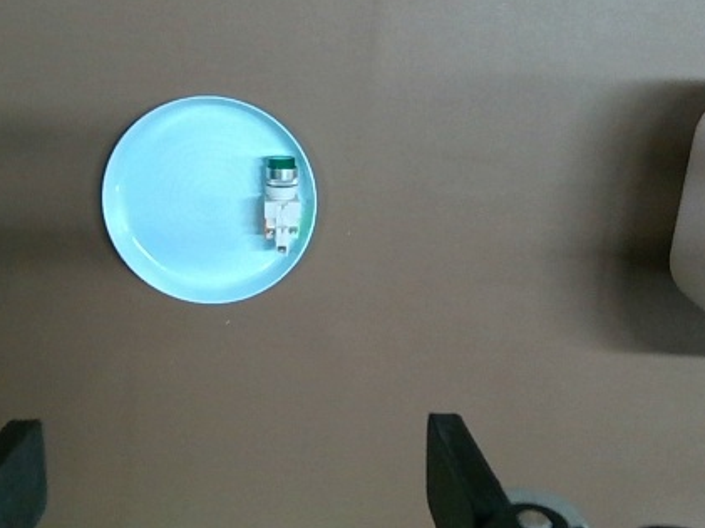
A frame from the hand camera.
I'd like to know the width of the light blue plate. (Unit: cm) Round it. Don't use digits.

Eighteen centimetres

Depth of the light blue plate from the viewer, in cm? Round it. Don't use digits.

Fifty-seven centimetres

